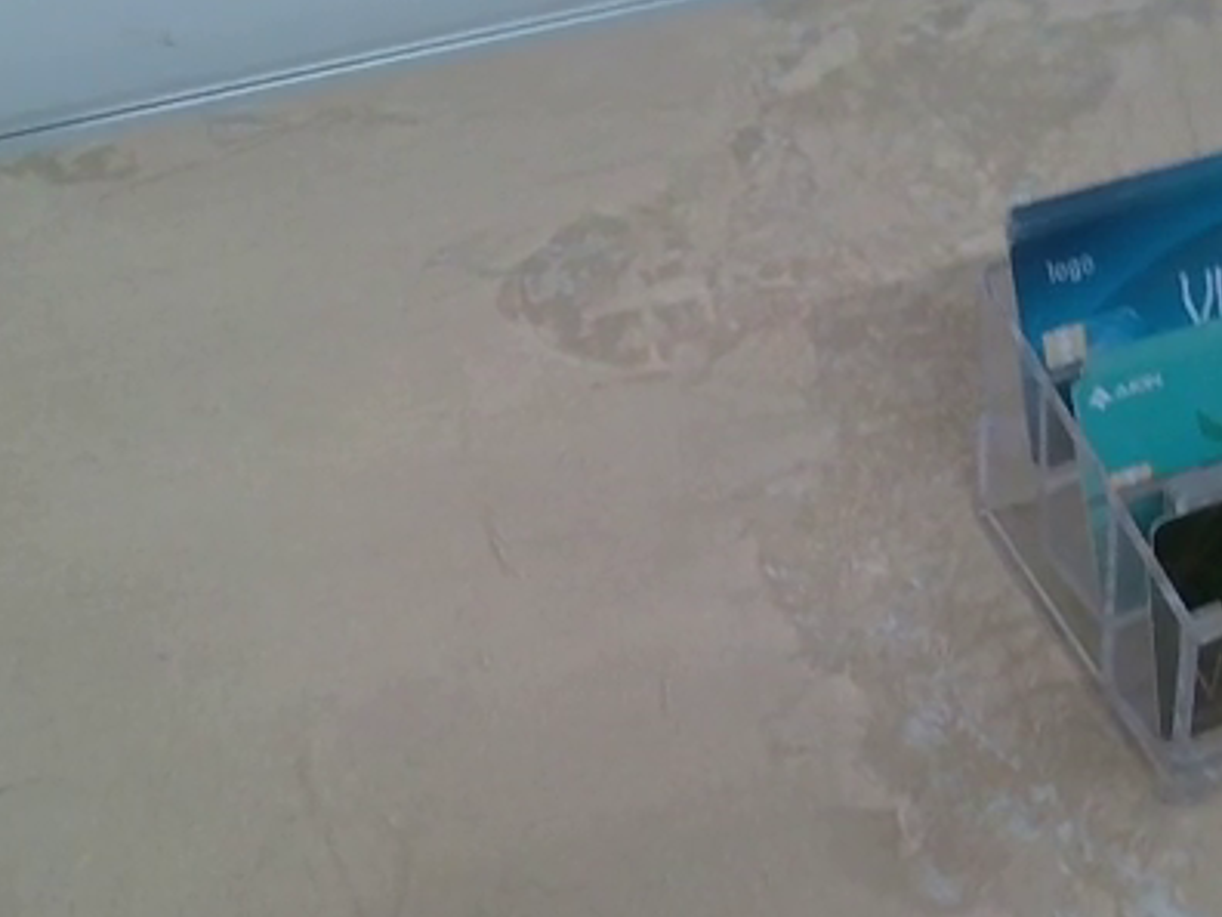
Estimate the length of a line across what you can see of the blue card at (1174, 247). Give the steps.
Physical span: about 3.8 cm
Edges: (1140, 175), (1209, 320)
Apparent span = sqrt((1209 - 1140)^2 + (320 - 175)^2) = 161 px
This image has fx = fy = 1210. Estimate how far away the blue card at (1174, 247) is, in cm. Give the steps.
Depth = focal length * physical span / apparent span = 1210 * 3.8 / 161 = 28.6 cm
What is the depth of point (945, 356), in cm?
36.1
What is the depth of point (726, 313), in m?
0.37
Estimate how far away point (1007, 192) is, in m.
0.41
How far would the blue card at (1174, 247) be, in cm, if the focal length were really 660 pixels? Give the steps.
Depth = focal length * physical span / apparent span = 660 * 3.8 / 161 = 15.6 cm
